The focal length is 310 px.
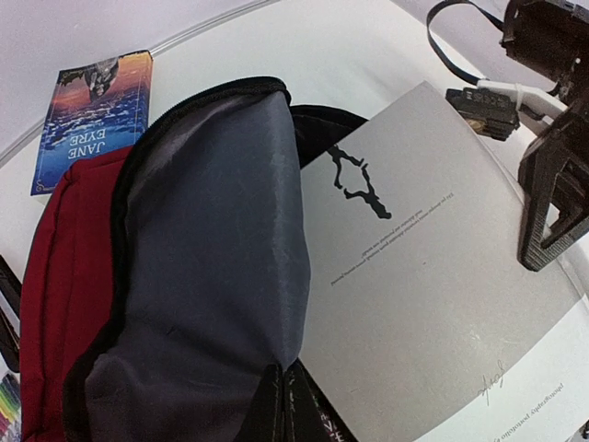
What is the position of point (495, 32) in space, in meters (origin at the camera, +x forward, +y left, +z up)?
(0.372, -0.340, 0.297)

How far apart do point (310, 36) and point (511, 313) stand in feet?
1.448

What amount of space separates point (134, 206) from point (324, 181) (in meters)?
0.134

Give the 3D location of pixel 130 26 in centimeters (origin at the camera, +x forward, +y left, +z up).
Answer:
(37.2, 23.5, 28.4)

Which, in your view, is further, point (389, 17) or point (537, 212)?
point (389, 17)

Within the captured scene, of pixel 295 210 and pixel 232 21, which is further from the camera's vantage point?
pixel 232 21

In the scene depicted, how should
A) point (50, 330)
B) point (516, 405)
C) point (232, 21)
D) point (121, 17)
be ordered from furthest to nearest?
point (232, 21)
point (121, 17)
point (50, 330)
point (516, 405)

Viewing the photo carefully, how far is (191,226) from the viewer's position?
0.183 metres

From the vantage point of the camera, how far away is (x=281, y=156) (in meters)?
0.174

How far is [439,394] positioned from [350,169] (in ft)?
0.496

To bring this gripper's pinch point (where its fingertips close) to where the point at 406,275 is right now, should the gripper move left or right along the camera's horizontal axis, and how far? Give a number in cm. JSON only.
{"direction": "right", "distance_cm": 6.9}

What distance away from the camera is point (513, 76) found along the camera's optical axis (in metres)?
0.390

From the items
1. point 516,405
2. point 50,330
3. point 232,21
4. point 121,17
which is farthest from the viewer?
point 232,21

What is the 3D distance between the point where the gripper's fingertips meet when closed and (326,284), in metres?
0.090

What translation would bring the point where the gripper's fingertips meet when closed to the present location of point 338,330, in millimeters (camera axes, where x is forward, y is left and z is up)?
(79, -30, -15)

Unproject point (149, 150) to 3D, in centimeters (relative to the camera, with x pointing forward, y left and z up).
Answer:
(20.2, 9.6, 4.5)

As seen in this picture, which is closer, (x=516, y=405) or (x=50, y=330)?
(x=516, y=405)

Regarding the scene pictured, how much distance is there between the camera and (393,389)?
158 mm

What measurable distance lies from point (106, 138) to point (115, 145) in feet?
0.064

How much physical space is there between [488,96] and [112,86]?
1.378 feet

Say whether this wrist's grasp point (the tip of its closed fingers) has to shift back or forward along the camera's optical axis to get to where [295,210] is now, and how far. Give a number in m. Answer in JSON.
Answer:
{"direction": "forward", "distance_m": 0.071}

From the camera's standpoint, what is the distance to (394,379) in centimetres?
16.0

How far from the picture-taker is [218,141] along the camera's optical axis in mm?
191

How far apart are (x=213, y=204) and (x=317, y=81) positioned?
285 mm

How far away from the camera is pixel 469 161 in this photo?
176mm

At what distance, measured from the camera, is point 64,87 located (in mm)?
344

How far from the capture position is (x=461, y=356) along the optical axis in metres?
0.156
